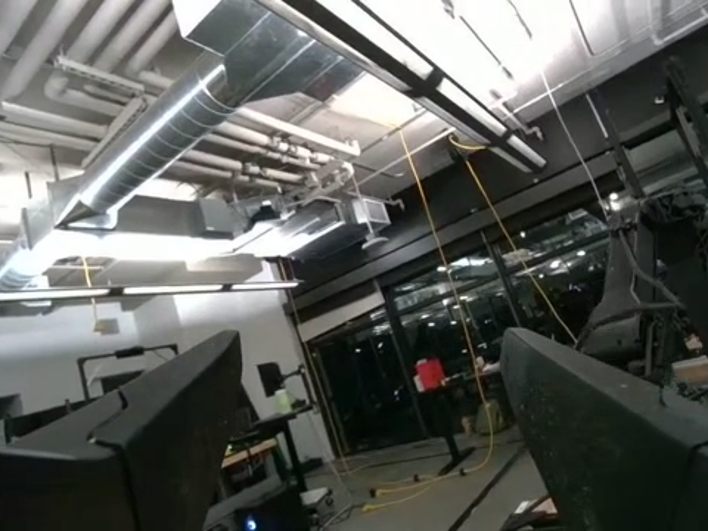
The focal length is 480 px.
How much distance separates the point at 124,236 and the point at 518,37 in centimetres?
316.4

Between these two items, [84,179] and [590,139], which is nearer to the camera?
[84,179]

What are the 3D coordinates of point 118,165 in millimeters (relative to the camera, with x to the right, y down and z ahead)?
(-1350, -571, 2686)

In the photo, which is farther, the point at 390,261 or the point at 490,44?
the point at 390,261

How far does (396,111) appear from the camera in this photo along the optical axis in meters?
4.012

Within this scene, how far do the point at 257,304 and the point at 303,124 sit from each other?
2.544m

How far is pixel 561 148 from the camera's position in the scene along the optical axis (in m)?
4.262

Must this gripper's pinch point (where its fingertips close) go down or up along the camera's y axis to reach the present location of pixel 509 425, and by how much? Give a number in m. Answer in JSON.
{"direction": "down", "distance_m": 1.518}

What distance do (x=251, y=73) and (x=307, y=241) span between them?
3139mm

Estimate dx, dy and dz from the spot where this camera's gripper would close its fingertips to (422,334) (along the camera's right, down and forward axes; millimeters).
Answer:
(716, 708, 4980)

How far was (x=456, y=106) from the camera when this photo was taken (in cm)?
264.7

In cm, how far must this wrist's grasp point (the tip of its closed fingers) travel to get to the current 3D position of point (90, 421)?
6.3

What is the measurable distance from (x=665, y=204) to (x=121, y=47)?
8.554 ft

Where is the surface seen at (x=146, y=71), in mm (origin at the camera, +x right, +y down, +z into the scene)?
(-1153, -1079, 2610)

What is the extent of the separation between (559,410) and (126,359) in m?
5.272

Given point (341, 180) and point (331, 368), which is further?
point (331, 368)

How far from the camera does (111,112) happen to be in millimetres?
2804

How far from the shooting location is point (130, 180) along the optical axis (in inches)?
110.63

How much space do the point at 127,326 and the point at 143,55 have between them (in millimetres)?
3487

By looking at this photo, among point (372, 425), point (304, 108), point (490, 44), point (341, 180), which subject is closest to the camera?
point (490, 44)

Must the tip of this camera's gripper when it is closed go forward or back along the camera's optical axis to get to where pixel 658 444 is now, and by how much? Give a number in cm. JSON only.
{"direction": "back", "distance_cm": 4.5}

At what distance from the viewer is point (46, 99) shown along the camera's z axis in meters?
2.652

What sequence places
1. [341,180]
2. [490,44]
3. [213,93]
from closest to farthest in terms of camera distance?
[213,93]
[490,44]
[341,180]

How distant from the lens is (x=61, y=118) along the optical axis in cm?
269.0

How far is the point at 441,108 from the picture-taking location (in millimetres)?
2605

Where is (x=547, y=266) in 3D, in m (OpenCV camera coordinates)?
(1.806, 0.008, 4.514)

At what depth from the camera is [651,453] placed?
0.066 m
